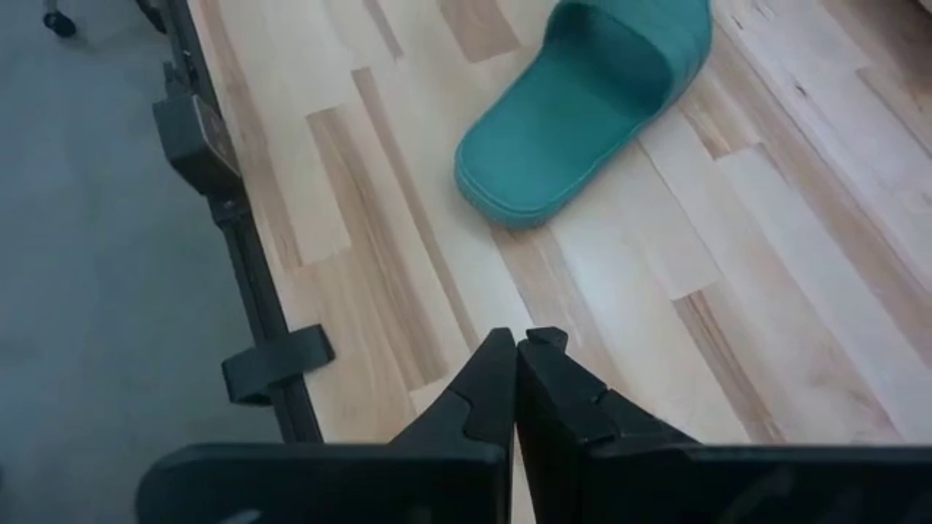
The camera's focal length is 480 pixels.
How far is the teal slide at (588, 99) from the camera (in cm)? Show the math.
Actual size ≈ 9.1 cm
Opposite edges: (540, 51), (629, 140)
Size in pixels = √((629 − 540)² + (140 − 51)²) = 126 px
Distance = focal length × actual size ÷ size in pixels = 480 × 9.1 ÷ 126 = 34.7 cm
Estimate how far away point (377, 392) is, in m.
0.283
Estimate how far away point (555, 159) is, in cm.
31.4
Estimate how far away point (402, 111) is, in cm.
35.2
